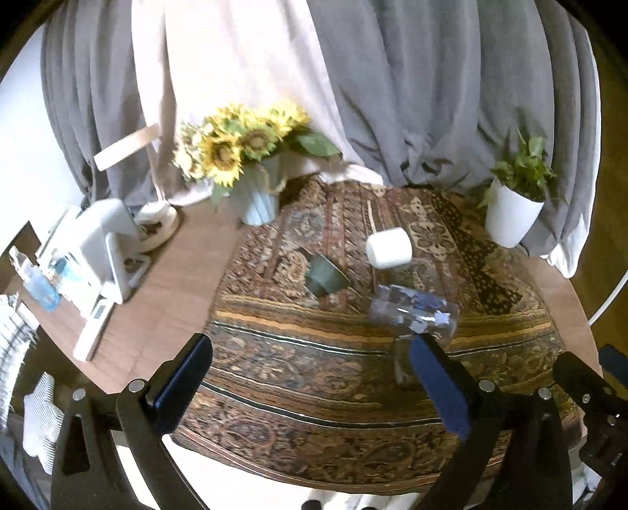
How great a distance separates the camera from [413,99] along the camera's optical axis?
0.39m

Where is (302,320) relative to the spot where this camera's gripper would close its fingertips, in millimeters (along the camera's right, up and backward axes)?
(-12, -48, -228)

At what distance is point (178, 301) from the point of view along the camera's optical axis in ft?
1.31

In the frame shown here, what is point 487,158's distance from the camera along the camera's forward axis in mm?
462

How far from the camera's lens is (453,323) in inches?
10.47

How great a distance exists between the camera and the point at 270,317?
0.37 m

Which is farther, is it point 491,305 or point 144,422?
point 491,305

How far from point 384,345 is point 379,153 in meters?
0.47

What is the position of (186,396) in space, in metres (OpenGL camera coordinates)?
(-0.050, -0.052, -0.077)

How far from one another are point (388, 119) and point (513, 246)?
429mm

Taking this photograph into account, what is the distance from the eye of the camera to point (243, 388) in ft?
0.93

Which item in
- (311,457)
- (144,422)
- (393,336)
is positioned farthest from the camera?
(393,336)

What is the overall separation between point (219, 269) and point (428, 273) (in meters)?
0.40

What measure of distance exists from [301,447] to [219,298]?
10.91 inches

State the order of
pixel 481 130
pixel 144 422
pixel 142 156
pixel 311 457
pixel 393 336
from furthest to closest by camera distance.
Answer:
pixel 142 156
pixel 481 130
pixel 393 336
pixel 311 457
pixel 144 422

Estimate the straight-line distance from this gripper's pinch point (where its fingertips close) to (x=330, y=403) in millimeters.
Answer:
196

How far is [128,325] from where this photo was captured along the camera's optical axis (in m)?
0.36

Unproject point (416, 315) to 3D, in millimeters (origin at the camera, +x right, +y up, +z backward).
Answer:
(135, -63, -282)

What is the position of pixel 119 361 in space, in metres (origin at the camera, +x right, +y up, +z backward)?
(-0.343, -0.171, -0.305)

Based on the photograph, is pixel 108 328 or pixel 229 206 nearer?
pixel 108 328

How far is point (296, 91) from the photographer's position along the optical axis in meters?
0.43

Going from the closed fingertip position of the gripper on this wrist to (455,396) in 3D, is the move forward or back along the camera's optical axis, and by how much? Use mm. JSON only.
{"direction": "back", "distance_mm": 66}

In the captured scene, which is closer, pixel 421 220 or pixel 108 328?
pixel 108 328

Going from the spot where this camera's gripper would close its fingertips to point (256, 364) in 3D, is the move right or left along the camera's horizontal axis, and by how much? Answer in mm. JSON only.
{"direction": "left", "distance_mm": 75}

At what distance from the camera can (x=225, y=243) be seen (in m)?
0.51

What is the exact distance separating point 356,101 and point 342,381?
0.55 metres

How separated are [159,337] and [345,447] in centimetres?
33.8
